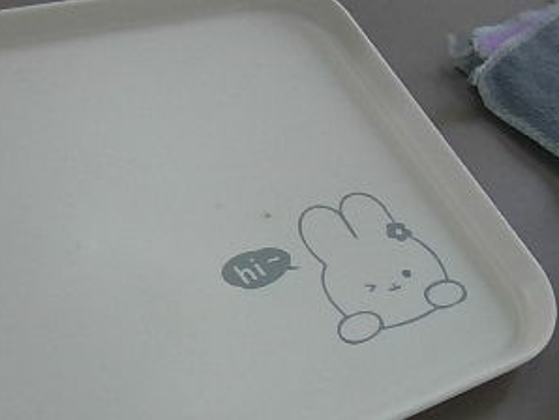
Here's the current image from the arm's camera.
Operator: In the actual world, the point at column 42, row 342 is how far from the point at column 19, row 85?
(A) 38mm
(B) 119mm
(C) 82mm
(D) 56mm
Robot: B
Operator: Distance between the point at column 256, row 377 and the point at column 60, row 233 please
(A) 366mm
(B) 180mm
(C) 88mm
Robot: C
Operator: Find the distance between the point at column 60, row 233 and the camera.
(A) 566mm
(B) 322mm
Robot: B
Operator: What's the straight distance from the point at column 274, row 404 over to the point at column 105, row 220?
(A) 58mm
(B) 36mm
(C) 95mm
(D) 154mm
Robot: C
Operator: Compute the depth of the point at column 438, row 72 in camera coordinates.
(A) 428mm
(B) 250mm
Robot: A
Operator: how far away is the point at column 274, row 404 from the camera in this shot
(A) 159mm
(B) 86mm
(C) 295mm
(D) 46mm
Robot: C
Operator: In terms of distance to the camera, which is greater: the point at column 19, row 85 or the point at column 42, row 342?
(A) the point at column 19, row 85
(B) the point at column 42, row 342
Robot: A
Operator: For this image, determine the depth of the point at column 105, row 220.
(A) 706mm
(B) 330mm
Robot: B
